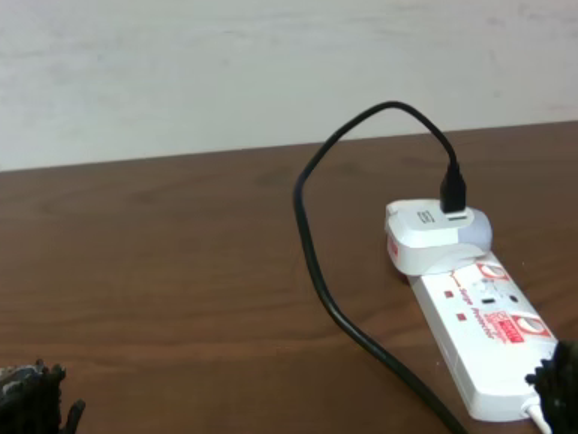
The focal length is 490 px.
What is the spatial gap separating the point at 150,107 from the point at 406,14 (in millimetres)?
312

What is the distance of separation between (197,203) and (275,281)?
0.524 ft

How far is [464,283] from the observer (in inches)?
12.75

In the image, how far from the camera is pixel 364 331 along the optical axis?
1.083 feet

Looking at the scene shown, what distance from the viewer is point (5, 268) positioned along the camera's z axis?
1.403ft

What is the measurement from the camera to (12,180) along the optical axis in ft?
1.914

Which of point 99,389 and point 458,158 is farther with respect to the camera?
point 458,158

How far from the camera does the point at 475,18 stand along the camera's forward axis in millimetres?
551

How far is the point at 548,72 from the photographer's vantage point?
0.587 meters

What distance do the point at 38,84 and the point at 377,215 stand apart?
0.413 m

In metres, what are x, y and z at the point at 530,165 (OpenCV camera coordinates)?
(0.260, -0.055, 0.525)

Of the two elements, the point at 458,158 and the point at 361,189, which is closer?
the point at 361,189

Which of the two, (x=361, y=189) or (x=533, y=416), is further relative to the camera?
(x=361, y=189)

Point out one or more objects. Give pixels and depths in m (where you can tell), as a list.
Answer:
- socket (485, 335): 0.283 m
- black charger cable (317, 280)

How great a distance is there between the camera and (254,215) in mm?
474

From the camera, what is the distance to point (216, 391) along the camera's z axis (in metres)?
0.297

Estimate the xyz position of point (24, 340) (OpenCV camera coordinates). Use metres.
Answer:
(-0.191, 0.089, 0.347)
